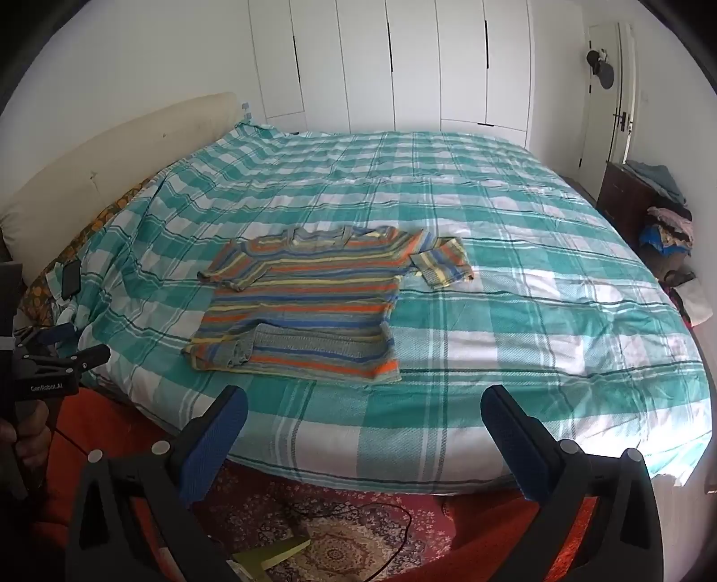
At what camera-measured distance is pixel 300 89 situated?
178.8 cm

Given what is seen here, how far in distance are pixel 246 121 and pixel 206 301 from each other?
143.3 centimetres

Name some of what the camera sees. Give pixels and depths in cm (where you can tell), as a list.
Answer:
- dark wooden cabinet (623, 197)
- cream headboard (117, 148)
- dark phone (71, 280)
- white door (626, 99)
- small striped shirt (305, 296): 50.6 cm
- patterned rug (332, 528): 56.2 cm

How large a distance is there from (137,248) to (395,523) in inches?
42.49

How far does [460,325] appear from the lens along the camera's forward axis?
418mm

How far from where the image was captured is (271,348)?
417 mm

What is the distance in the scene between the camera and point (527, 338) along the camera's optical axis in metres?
0.383

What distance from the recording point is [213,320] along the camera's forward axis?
1.564 feet

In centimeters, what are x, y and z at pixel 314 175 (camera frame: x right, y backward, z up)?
(-18.7, -99.6, 52.8)

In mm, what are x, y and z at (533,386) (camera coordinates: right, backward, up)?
(237, -319, -108)

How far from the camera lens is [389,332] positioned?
362mm

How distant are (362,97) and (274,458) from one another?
2.468m

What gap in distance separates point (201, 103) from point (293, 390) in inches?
65.03

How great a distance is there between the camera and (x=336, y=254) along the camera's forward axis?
1.965ft

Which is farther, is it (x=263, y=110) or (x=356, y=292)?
(x=263, y=110)

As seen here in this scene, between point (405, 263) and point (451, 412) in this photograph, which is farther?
point (405, 263)

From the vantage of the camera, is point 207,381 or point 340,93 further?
point 340,93

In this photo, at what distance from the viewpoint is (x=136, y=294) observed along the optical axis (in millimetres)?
571
